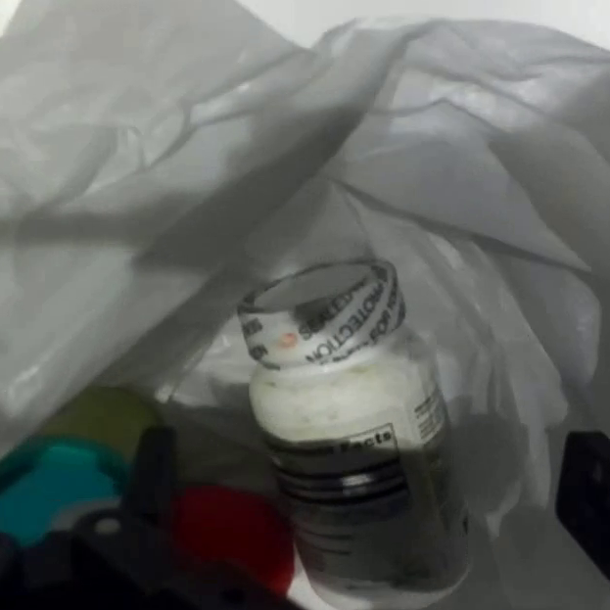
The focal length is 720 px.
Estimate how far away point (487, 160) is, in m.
0.165
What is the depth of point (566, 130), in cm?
14.6
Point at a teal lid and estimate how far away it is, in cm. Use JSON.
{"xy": [57, 473], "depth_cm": 16.5}
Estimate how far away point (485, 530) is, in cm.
21.3
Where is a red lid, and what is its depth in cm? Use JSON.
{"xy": [230, 527], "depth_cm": 19.0}
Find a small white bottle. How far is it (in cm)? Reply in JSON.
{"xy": [348, 402], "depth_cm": 16.2}
